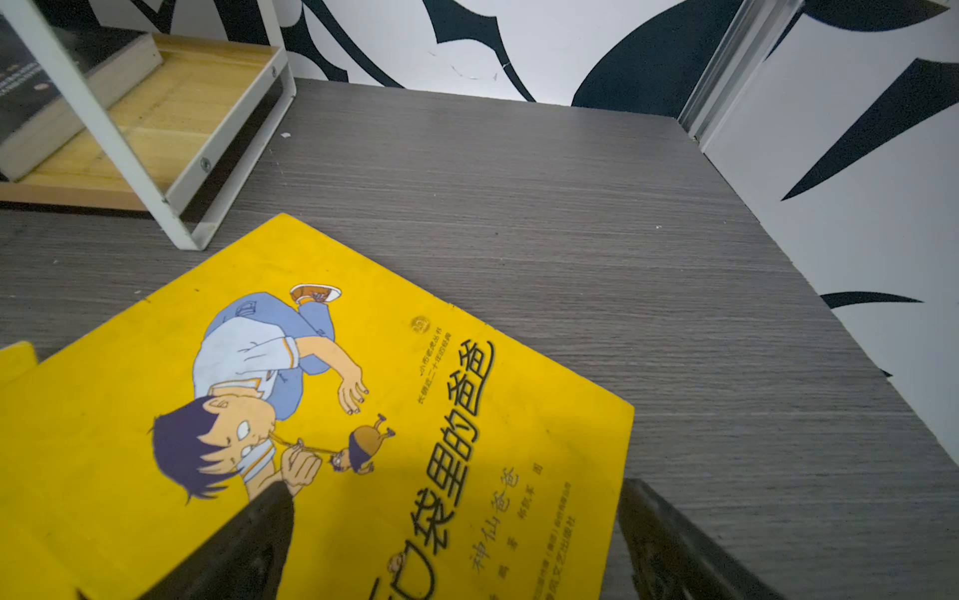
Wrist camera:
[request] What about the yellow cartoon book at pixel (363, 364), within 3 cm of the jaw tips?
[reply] Nope.
